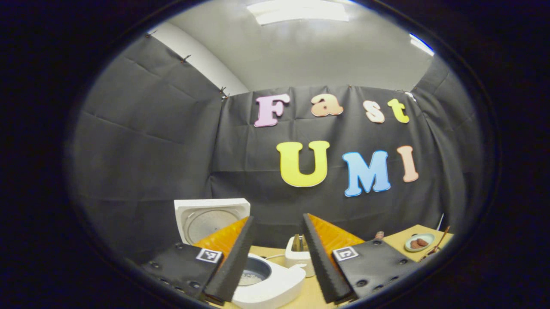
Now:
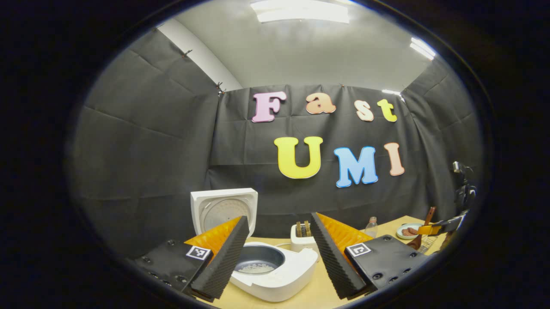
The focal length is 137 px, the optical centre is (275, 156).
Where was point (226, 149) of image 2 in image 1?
[227, 155]
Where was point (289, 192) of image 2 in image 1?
[293, 201]
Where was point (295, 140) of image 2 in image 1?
[299, 146]
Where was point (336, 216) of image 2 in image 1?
[343, 228]
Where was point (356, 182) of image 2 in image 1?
[367, 190]
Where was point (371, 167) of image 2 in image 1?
[383, 173]
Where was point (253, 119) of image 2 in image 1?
[256, 124]
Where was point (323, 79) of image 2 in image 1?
[331, 80]
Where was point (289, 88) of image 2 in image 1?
[293, 90]
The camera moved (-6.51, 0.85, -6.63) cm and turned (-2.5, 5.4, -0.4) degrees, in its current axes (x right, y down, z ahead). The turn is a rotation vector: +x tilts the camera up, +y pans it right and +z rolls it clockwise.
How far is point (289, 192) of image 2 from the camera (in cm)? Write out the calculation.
Same point in image 1: (293, 201)
Lens distortion: too large to triangulate
Depth ≈ 87.0 cm
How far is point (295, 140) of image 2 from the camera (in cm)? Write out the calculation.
Same point in image 1: (299, 146)
Lens distortion: small
Corrected for the turn = (299, 146) rotated by (2.5, -5.4, 0.4) degrees = (286, 140)
Disparity in x = 286 − 295 = -9 px, too small to triangulate
Depth ≈ 94.9 cm
